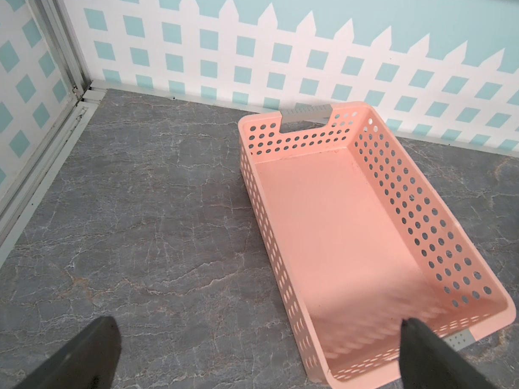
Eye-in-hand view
1. Determine the axial distance between the fingertips and the pink basket at (342, 226).
approximately 0.260 m
2. In this wrist-cam shot, is the pink basket at (342, 226) on the left or the right side of the fingers?
right
